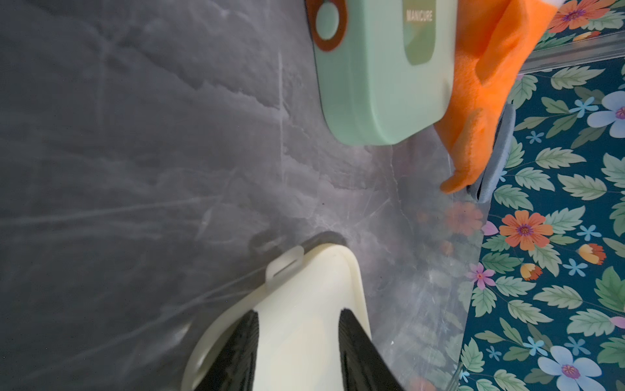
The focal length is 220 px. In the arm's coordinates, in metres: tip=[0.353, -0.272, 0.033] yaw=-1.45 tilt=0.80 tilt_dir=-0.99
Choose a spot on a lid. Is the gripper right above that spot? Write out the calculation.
Lid: at (317, 281)
Going straight down, the gripper lands at: (280, 302)
Error right in the picture ~ 0.026 m
Error up in the picture ~ 0.001 m
Picture right, in the arm's axes = (cos(yaw), sin(yaw)) = (cos(-1.45), sin(-1.45)) = (0.121, -0.993)
Picture up, in the arm's axes = (-sin(yaw), cos(yaw)) = (0.993, 0.121)
Move = error right * picture right + error up * picture up = 0.026 * (0.121, -0.993) + 0.001 * (0.993, 0.121) = (0.004, -0.026) m
Target = tip + move = (0.353, -0.272) + (0.004, -0.026) = (0.357, -0.298) m
Length of the move = sqrt(0.004**2 + (-0.026)**2) = 0.026 m
Lined up (within 0.02 m)? 0.026 >= 0.02, so no
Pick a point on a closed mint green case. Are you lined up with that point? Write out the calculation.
Closed mint green case: at (381, 74)
Going straight down, the gripper lands at: (280, 302)
Error right in the picture ~ 0.035 m
Error up in the picture ~ 0.098 m
Picture right, in the arm's axes = (cos(yaw), sin(yaw)) = (cos(-1.45), sin(-1.45)) = (0.121, -0.993)
Picture up, in the arm's axes = (-sin(yaw), cos(yaw)) = (0.993, 0.121)
Move = error right * picture right + error up * picture up = 0.035 * (0.121, -0.993) + 0.098 * (0.993, 0.121) = (0.102, -0.023) m
Target = tip + move = (0.353, -0.272) + (0.102, -0.023) = (0.455, -0.295) m
Length of the move = sqrt(0.102**2 + (-0.023)**2) = 0.105 m
Lined up (within 0.02 m)? 0.105 >= 0.02, so no
